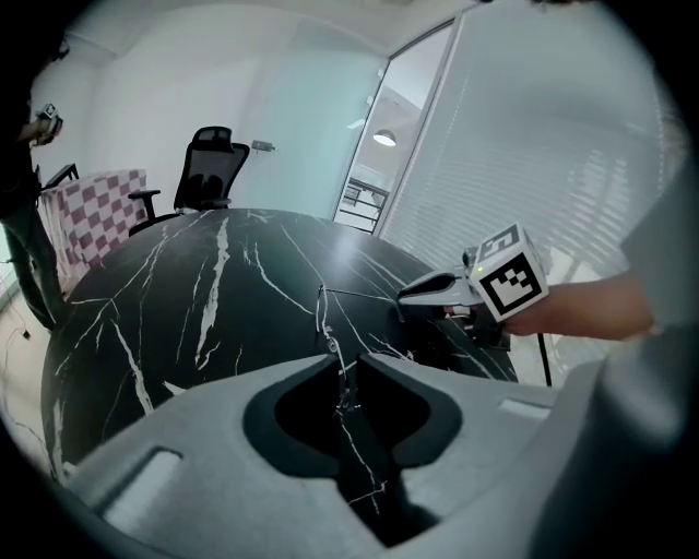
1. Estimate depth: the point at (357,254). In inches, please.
That's 16.2 in.
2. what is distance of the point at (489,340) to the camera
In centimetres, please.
Roughly 16.8 cm.
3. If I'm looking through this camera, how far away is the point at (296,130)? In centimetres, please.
Around 115.6 cm.
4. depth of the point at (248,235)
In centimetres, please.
Close to 31.6 cm.
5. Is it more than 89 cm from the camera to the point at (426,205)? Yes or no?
No
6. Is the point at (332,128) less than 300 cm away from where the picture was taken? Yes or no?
Yes
